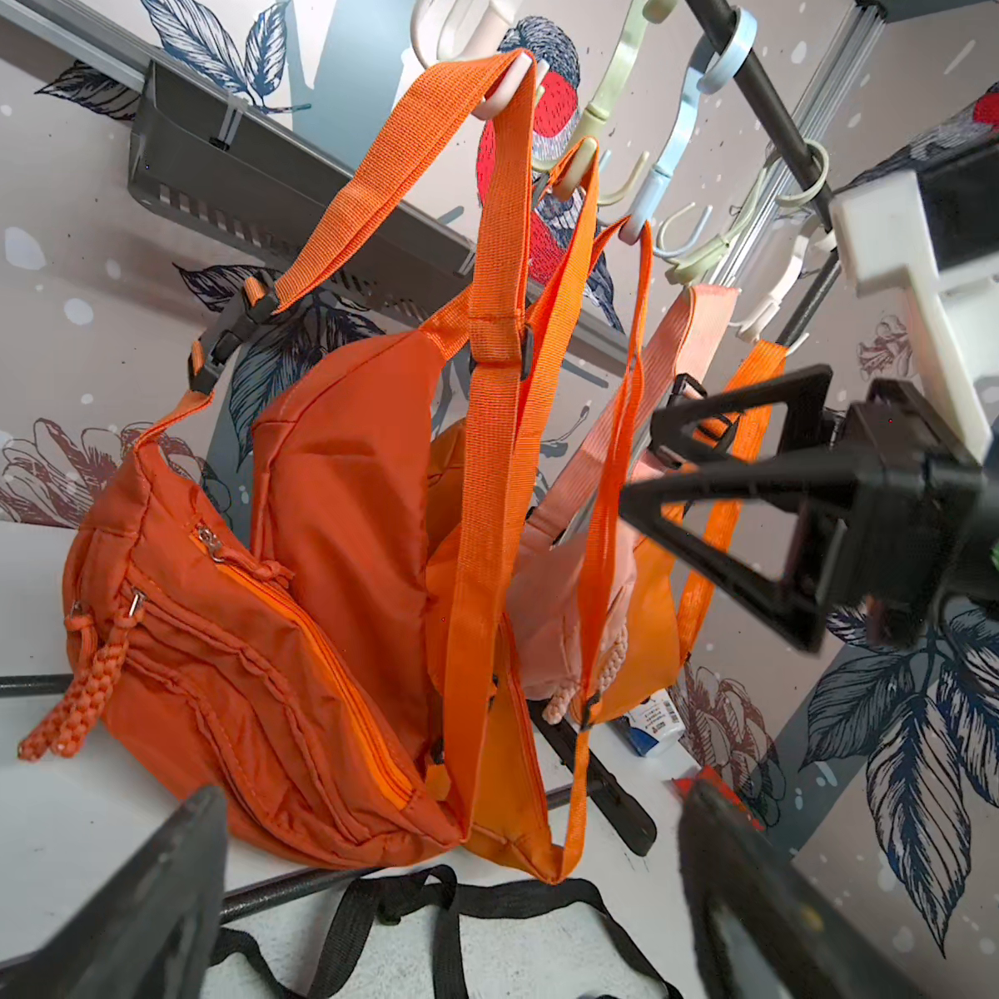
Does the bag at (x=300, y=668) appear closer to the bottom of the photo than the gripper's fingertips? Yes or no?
No

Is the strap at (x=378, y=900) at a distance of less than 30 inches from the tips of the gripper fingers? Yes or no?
Yes

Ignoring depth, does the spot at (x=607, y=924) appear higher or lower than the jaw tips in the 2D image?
Lower

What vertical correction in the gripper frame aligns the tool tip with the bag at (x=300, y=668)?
Down 5.9 inches

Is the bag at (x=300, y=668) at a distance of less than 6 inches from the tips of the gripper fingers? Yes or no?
No

